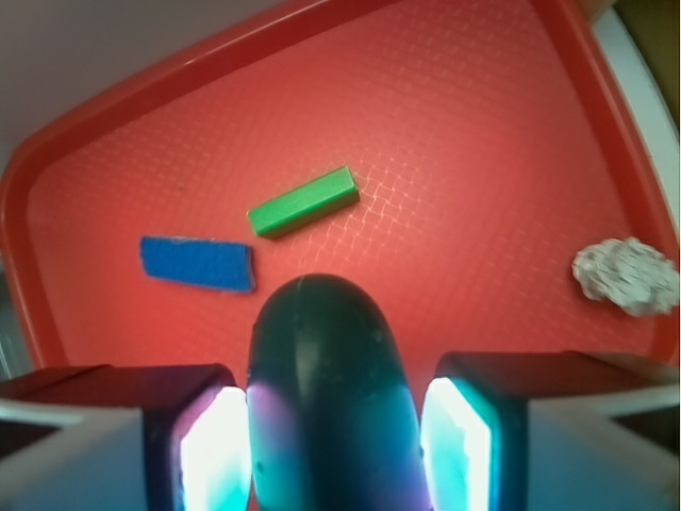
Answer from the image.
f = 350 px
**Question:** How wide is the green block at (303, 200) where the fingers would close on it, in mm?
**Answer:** 22 mm

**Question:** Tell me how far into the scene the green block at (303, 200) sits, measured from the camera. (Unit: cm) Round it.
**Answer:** 19 cm

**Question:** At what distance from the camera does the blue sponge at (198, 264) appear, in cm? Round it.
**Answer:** 21 cm

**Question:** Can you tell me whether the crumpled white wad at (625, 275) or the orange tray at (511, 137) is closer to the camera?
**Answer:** the crumpled white wad

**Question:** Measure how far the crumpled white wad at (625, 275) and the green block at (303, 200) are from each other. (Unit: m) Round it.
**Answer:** 0.17 m

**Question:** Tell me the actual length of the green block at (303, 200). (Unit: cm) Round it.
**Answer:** 6 cm

